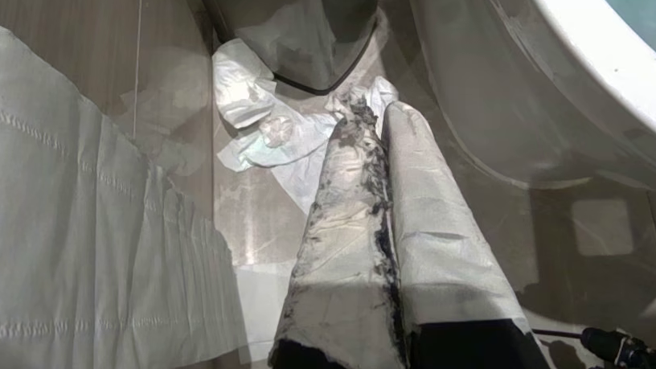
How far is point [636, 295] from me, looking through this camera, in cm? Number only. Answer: 69.9
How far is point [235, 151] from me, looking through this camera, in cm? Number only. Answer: 77.1
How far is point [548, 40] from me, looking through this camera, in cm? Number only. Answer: 22.0
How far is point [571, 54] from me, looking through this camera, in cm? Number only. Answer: 21.2
